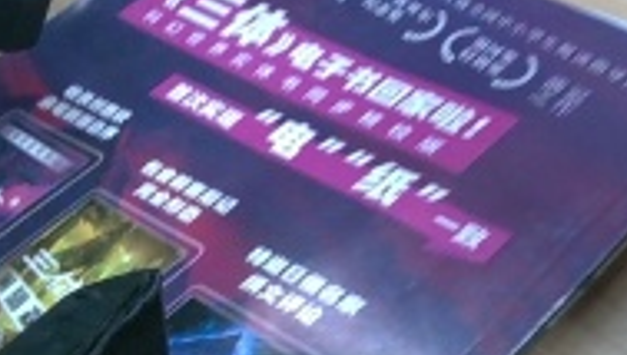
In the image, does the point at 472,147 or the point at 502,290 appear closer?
the point at 502,290

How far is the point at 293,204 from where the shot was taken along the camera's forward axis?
0.178 m

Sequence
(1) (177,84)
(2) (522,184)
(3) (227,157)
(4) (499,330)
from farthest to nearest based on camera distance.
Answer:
1. (1) (177,84)
2. (3) (227,157)
3. (2) (522,184)
4. (4) (499,330)

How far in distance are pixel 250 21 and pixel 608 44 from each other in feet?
0.345

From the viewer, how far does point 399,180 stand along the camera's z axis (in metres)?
0.175

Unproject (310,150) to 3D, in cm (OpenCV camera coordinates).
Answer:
(0.0, -0.6, 18.9)

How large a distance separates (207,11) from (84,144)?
0.190 feet

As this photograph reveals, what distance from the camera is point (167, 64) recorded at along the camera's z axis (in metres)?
0.224

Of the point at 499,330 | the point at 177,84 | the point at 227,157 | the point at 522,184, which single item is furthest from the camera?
the point at 177,84

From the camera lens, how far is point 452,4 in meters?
0.212

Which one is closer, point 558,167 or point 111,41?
point 558,167

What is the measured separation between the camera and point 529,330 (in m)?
0.140

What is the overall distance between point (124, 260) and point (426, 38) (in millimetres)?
101

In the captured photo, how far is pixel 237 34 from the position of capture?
0.225m

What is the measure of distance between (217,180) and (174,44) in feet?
0.193

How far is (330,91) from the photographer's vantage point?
0.202m

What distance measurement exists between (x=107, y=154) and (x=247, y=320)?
0.238 ft

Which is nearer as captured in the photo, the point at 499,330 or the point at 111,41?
the point at 499,330

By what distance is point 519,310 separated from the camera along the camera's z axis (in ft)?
0.471

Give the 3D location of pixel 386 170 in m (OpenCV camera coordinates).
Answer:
(0.018, -0.001, 0.178)

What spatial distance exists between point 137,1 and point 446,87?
0.110 m

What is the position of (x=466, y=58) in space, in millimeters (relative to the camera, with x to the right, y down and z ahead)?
(42, -32, 197)

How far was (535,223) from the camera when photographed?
0.514ft
